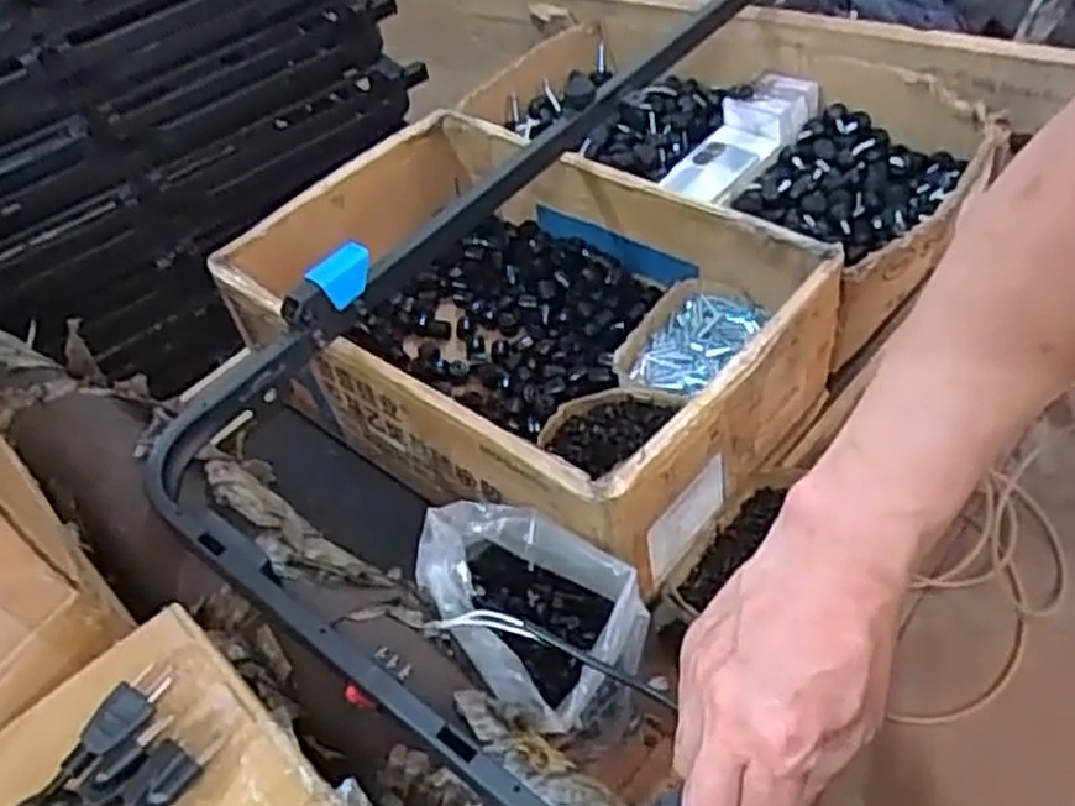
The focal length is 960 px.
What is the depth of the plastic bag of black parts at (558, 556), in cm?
71.3
